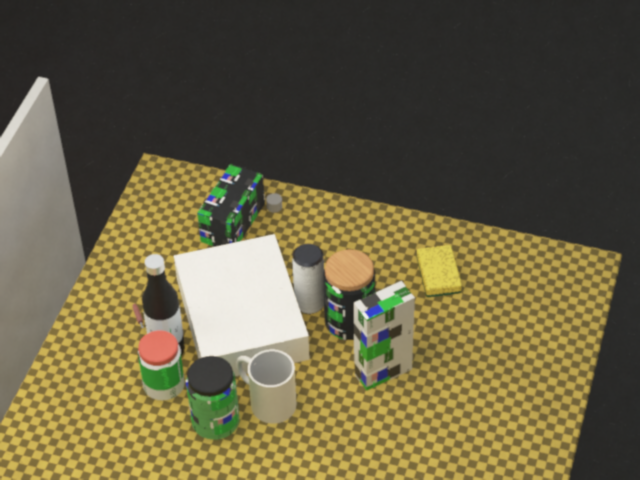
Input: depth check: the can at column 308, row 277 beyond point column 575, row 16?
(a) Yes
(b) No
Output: (b)
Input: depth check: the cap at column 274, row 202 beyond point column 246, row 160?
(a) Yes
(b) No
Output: (b)
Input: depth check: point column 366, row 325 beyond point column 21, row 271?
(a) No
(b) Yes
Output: (a)
